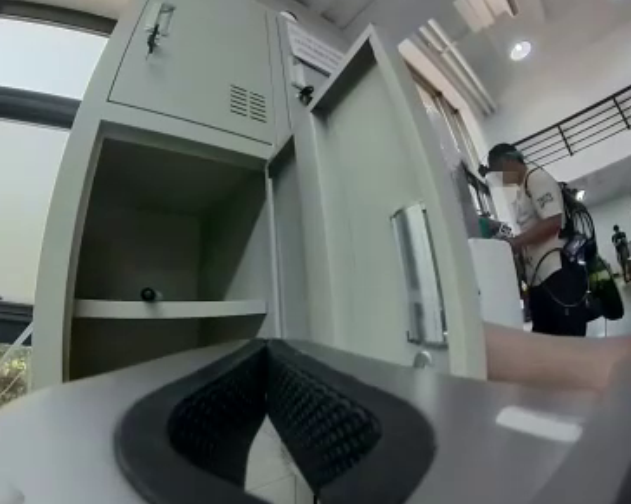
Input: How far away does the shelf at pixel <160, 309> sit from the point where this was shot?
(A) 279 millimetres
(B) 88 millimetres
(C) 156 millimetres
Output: A
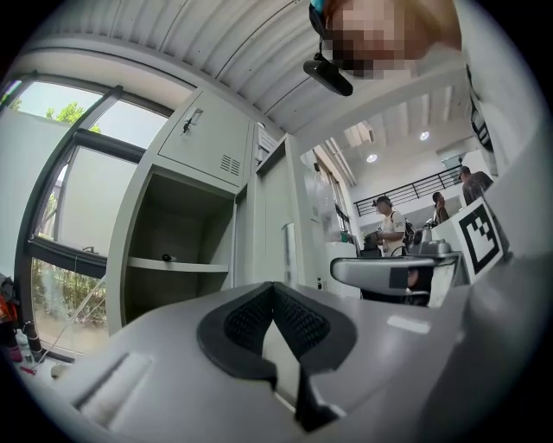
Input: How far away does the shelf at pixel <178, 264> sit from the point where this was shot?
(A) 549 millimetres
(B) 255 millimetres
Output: B
